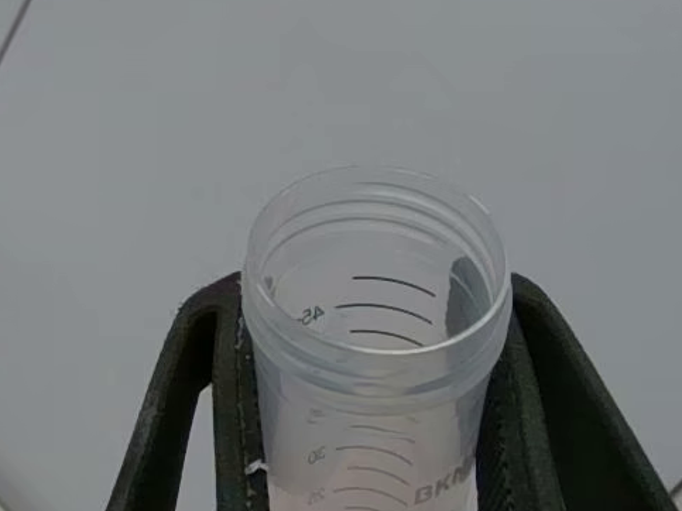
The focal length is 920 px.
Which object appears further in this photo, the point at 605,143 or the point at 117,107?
the point at 117,107

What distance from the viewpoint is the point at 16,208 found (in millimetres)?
500

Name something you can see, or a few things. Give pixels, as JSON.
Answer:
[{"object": "clear test tube", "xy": [365, 458]}]

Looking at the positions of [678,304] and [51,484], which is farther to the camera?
[51,484]

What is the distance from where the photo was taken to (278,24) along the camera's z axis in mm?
436

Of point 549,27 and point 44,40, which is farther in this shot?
point 44,40

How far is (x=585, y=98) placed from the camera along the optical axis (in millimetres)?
392

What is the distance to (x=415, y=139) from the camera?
0.419 meters

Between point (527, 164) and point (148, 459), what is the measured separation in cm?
32.8

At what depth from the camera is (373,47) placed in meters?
0.422

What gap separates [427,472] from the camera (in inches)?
4.42

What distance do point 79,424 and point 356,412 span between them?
429 mm

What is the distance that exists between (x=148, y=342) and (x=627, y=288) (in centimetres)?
23.9

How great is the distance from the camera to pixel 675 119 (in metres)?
0.381

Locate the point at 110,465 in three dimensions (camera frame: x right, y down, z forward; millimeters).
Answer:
(-128, 116, 495)

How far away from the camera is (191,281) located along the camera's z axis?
0.466m

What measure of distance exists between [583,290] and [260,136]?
16.6 centimetres

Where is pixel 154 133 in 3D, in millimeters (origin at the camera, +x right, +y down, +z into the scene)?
(-94, -61, 465)
